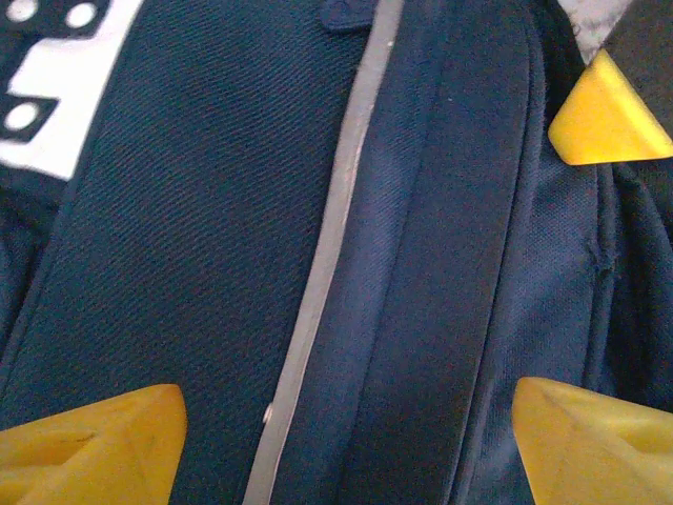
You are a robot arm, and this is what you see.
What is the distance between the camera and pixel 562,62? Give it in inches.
5.5 inches

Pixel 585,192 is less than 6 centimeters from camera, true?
No

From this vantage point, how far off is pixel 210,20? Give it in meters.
0.158 meters

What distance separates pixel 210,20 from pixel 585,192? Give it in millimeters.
150 millimeters

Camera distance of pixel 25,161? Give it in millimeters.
166 millimeters

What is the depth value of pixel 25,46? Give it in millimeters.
189 millimeters

